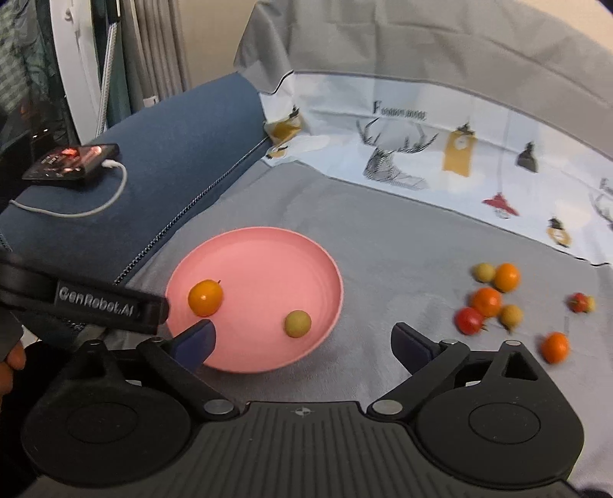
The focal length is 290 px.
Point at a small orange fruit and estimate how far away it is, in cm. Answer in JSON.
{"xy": [205, 298], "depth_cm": 28.4}
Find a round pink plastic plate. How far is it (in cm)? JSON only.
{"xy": [273, 272], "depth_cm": 33.6}
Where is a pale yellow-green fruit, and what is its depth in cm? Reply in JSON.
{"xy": [297, 325], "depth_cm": 27.4}
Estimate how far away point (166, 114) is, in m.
0.369
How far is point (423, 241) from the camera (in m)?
0.381
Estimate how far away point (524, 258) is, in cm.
34.9
